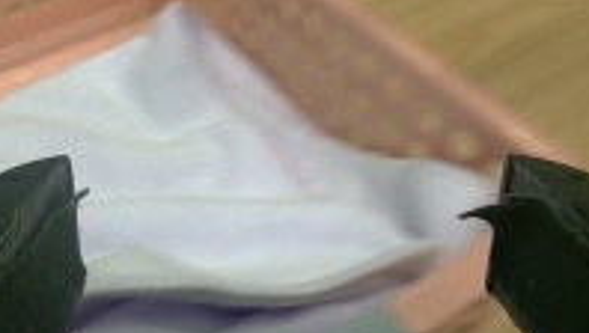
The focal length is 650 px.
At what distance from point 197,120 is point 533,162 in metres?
0.177

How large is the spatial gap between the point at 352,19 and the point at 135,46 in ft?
0.383

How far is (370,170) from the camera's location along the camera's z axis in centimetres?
22.5

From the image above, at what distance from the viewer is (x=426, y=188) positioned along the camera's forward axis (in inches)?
7.69

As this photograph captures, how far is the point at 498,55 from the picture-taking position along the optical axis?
343 mm

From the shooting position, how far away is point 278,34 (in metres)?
0.258

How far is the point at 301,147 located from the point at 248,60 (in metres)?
0.057

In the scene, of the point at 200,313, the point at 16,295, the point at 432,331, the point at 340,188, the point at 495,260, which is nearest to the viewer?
the point at 16,295

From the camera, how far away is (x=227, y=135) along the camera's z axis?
254 mm

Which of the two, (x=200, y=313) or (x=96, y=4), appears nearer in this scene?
(x=200, y=313)

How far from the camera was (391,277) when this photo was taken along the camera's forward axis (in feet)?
0.599

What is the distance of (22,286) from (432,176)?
0.141 m

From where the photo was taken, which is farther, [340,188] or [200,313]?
[340,188]

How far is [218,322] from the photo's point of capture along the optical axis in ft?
0.596

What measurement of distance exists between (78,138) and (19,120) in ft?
0.084

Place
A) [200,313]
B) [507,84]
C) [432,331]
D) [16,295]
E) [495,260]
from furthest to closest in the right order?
[507,84], [200,313], [432,331], [495,260], [16,295]

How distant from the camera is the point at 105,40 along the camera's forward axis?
353mm

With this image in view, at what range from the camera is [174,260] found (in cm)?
18.8

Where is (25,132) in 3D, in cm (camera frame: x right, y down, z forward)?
(-10.3, -1.3, 24.1)

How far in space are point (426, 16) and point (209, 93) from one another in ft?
0.513

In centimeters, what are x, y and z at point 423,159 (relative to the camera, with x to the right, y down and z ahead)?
(3.9, -0.2, 20.4)

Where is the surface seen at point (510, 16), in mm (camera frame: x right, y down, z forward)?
(117, -81, 368)

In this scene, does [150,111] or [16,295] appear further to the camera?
[150,111]
